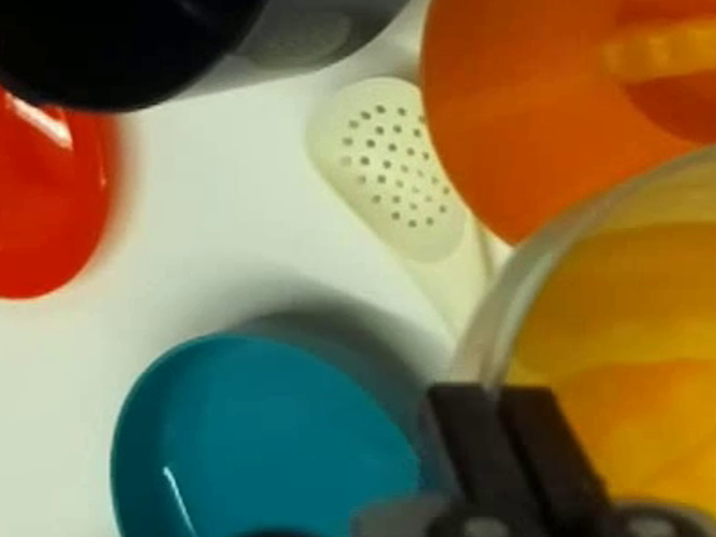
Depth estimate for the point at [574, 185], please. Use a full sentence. The camera is separated from the point at [574, 185] by 29.5 cm.
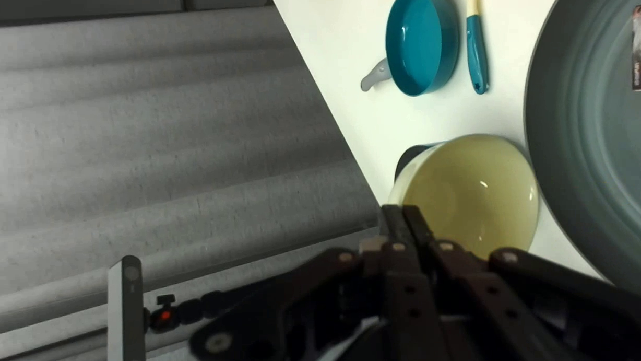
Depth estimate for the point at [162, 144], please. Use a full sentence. The camera is separated from the point at [162, 144] by 122.1 cm.
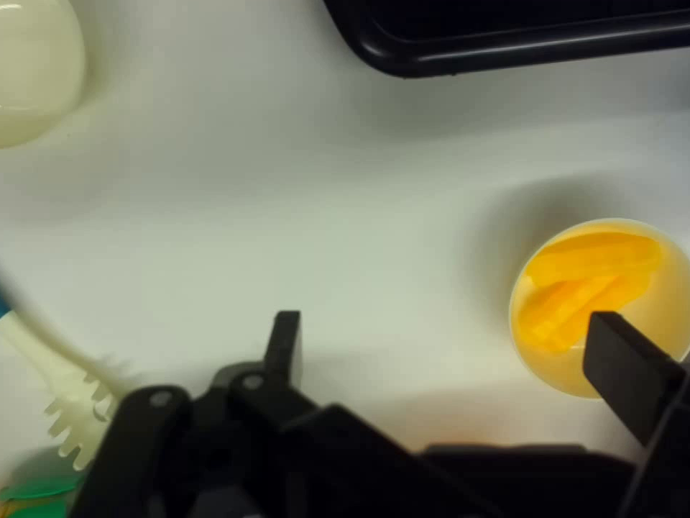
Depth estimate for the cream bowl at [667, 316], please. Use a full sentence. The camera is separated from the cream bowl at [667, 316] by 23.7 cm.
